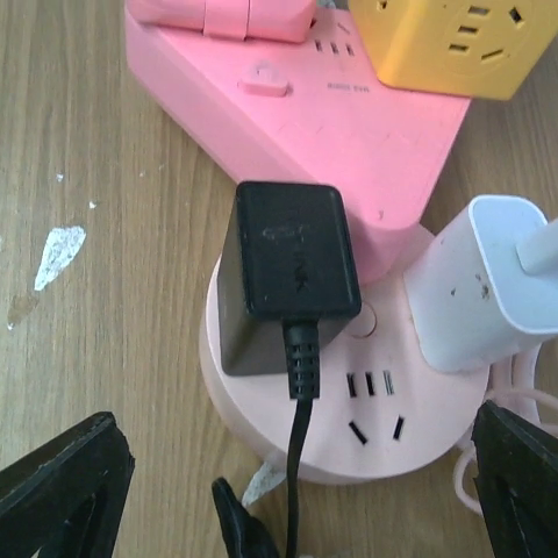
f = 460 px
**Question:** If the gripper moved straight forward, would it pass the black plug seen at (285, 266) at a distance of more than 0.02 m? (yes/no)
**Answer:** Yes

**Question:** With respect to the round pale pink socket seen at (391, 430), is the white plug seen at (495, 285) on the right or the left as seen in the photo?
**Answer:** Right

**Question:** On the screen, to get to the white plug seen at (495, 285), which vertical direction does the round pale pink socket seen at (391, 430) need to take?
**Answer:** Up

